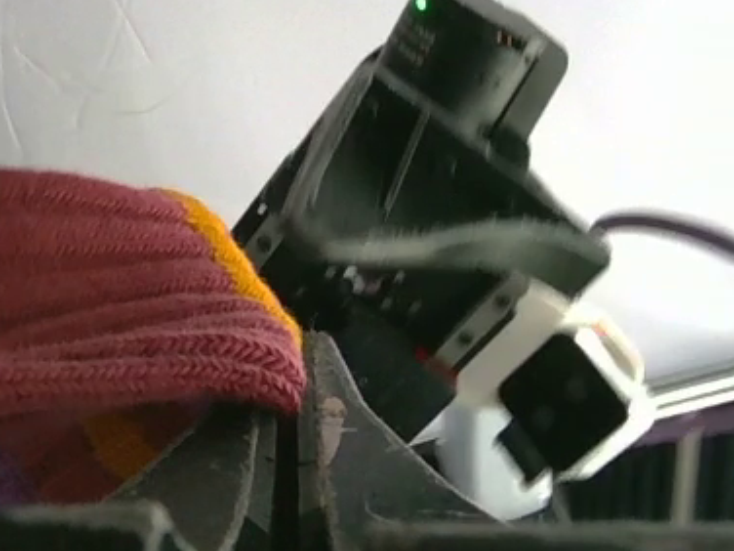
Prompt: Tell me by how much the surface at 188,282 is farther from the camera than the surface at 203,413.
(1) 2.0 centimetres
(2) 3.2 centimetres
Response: 1

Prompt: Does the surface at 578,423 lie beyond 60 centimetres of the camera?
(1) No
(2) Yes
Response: 1

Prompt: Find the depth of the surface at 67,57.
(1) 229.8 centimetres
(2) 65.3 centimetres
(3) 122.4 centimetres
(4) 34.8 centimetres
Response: 2

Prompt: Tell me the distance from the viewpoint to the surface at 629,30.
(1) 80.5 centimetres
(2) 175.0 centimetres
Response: 1

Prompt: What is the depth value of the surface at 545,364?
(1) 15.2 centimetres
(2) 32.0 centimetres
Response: 2

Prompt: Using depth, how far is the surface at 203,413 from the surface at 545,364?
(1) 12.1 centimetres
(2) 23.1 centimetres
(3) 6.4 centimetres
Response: 2

